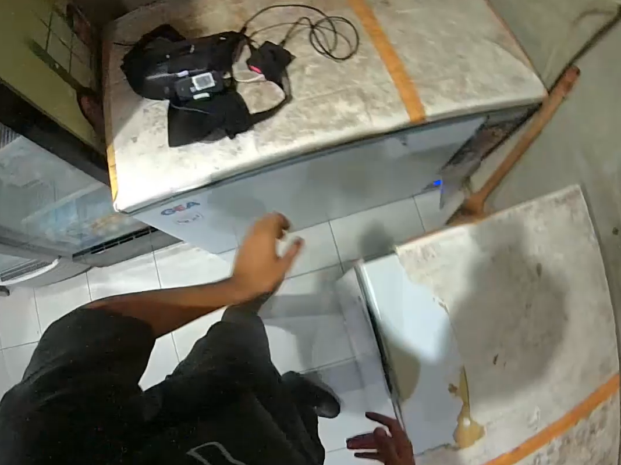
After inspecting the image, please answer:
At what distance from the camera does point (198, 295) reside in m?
0.466

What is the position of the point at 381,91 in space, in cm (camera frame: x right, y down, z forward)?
(15.8, -30.7, 72.3)

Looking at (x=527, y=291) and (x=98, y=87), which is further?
(x=98, y=87)

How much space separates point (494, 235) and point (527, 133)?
0.490m

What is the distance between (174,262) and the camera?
1.479 m

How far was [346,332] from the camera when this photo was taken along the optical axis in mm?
1479

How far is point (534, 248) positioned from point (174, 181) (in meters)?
0.790

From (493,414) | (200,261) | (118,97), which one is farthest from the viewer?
(200,261)

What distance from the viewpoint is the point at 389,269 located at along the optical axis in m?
0.666

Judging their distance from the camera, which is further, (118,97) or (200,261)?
(200,261)

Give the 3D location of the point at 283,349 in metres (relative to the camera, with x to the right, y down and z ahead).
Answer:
(-0.106, 0.484, 1.423)

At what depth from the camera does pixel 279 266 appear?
1.791 feet

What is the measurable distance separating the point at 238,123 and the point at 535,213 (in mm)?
678

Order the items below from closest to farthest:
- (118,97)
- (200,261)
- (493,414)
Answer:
(493,414), (118,97), (200,261)

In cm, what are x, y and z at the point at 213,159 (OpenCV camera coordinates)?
(-19.8, -15.4, 70.9)

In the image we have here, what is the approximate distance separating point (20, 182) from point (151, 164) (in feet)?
1.795

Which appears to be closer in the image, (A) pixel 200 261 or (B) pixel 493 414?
(B) pixel 493 414

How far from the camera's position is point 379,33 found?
2.475ft

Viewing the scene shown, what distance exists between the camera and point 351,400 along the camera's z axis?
145.6 centimetres

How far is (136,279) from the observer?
1434mm

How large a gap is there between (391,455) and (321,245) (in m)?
1.091

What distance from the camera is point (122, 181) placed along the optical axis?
70.6cm

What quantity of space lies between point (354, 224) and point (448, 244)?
34.76 inches
